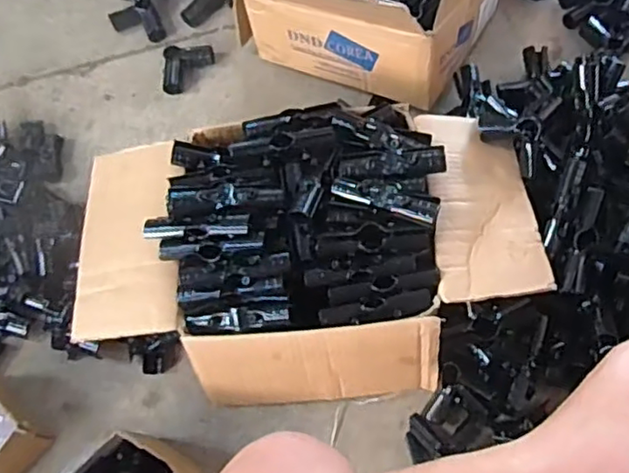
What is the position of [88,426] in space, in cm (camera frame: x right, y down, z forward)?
(-30.1, 25.4, 86.2)

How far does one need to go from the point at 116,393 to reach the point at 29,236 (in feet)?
0.838

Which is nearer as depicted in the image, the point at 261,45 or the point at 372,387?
the point at 372,387

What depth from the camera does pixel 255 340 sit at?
73.3 cm

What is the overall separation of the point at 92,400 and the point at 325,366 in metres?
0.338

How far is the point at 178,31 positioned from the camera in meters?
1.115

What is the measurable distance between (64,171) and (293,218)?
0.477 metres

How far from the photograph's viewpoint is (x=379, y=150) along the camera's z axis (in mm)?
765

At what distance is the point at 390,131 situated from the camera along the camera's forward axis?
809 mm

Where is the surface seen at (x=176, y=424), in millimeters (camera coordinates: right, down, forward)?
(-179, 246, 833)

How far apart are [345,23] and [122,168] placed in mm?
368

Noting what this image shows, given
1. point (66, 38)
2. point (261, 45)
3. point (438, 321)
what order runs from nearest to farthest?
point (438, 321) → point (261, 45) → point (66, 38)

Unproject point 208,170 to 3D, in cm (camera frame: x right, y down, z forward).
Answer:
(-13.3, -8.3, 80.4)

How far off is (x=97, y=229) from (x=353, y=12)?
450mm

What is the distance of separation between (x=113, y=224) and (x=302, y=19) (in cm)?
39.7

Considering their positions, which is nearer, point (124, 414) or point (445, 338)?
point (445, 338)

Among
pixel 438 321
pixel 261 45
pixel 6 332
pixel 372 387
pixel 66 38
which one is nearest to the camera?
pixel 438 321

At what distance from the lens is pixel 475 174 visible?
79.5cm

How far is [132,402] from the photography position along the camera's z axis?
0.861 meters

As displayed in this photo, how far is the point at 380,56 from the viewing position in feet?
2.926

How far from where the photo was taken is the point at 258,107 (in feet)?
3.477

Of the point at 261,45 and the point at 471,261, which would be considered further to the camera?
the point at 261,45

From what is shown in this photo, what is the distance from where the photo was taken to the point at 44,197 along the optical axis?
964mm
